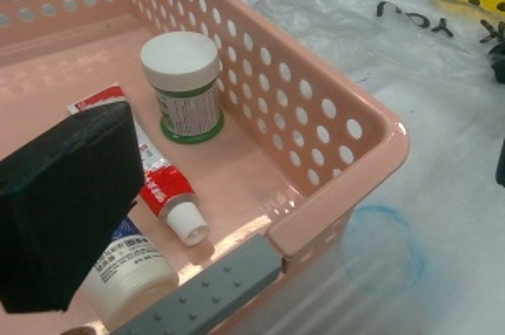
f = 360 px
Operator: How far should the jaws open to grab the white-capped jar at (178,53)? Reply in plain English.
Robot: In reality, the white-capped jar at (178,53) is 3.2cm wide.
Operator: What size is the white-capped jar at (178,53) along its longest edge? Reply in plain English.
Robot: Physically, the white-capped jar at (178,53) is about 6.5cm in length.
Operator: what is distance of the white-capped jar at (178,53) to the camera
Reply in plain English.
Robot: The distance from the camera to the white-capped jar at (178,53) is 19.0cm.
